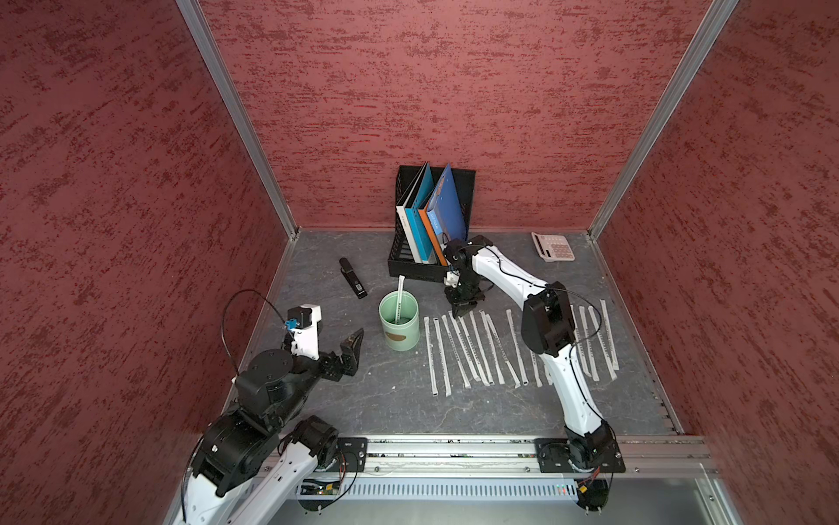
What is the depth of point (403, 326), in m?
0.814
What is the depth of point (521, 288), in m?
0.633
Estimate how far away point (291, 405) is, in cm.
48.9
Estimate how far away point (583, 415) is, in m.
0.646
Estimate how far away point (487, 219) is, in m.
1.218
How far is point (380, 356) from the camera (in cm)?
91.7
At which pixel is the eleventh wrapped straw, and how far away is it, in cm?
(582, 311), 100.8 cm
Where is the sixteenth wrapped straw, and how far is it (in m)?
(458, 334), 0.959 m
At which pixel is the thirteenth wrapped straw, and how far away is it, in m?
(463, 369), 0.889 m
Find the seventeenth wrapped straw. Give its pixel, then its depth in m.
(402, 278), 0.854 m
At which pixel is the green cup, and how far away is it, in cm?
(401, 336), 86.6 cm
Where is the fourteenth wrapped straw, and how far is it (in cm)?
(441, 352), 91.8 cm
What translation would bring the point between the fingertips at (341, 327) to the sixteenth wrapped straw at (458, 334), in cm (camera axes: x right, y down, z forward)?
26.7, 8.5, 31.3
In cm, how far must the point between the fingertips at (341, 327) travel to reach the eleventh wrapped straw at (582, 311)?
75.8
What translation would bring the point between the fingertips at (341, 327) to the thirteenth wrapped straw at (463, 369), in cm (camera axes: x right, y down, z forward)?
27.4, 16.9, 24.3
